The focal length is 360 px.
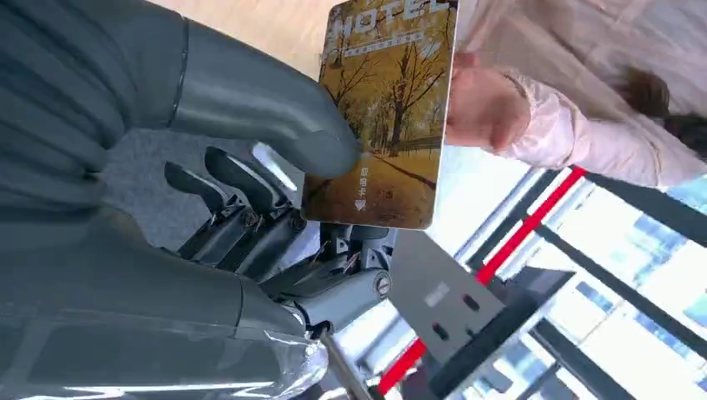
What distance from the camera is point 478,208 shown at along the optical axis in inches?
108.38

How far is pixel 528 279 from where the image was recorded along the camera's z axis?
88.4 centimetres

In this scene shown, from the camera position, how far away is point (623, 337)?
2.526m

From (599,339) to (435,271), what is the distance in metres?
2.454

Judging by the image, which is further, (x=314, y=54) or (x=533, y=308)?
(x=533, y=308)

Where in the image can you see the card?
(388,109)

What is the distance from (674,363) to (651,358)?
0.362 ft

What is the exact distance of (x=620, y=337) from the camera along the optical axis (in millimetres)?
2535

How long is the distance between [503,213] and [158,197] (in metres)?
2.540

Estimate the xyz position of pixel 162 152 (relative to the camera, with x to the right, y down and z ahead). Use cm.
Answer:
(-63.4, -16.7, 118.9)

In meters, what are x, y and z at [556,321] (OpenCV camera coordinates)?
(1.588, 0.935, 2.812)

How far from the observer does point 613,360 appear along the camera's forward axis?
2.525 m

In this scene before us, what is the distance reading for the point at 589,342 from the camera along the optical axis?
8.648 ft

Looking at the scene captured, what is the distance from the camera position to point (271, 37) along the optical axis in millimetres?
384

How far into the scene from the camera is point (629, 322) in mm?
2536

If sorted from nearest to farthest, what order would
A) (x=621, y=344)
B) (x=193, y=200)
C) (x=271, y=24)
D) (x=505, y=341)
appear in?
1. (x=271, y=24)
2. (x=505, y=341)
3. (x=193, y=200)
4. (x=621, y=344)

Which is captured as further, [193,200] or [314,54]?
[193,200]

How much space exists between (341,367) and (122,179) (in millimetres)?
938
